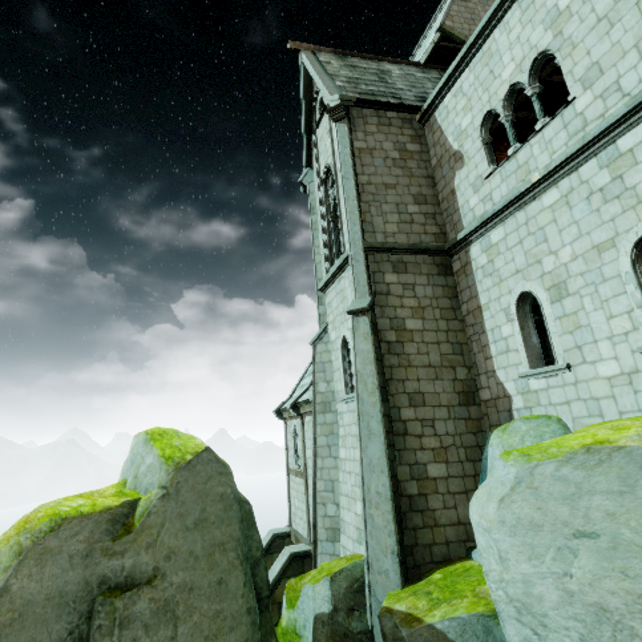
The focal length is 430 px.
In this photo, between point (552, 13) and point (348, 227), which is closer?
point (552, 13)

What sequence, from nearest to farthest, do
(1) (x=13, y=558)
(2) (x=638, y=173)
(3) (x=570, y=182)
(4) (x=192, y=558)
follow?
1. (1) (x=13, y=558)
2. (4) (x=192, y=558)
3. (2) (x=638, y=173)
4. (3) (x=570, y=182)

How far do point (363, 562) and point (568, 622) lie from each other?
5564mm

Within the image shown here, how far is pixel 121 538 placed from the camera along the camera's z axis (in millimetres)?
6656

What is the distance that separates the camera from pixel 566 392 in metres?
9.79

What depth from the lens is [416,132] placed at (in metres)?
14.9

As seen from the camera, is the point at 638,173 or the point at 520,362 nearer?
the point at 638,173

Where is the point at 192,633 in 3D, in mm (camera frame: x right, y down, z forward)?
(-1941, 4596, 6738)

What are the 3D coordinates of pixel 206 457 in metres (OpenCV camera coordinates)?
(-2.10, 2.45, 7.95)

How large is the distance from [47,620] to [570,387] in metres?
10.1

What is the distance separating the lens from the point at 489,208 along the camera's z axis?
1187cm

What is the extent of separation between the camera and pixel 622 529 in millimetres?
5972

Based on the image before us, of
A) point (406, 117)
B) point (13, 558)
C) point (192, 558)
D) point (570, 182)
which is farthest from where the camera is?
point (406, 117)

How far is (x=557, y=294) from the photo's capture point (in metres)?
9.84

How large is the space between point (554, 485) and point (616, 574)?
1.14 meters

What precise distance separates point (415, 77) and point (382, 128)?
17.1ft

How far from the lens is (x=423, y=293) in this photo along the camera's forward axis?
42.9ft

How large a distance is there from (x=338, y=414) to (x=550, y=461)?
8847mm

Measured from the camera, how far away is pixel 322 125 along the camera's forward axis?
16.5 meters

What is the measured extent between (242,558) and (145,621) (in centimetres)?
183

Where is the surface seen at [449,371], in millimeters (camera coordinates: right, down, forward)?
(3658, 1366, 12613)

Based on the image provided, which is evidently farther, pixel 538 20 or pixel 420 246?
pixel 420 246

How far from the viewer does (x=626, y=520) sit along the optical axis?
6001mm
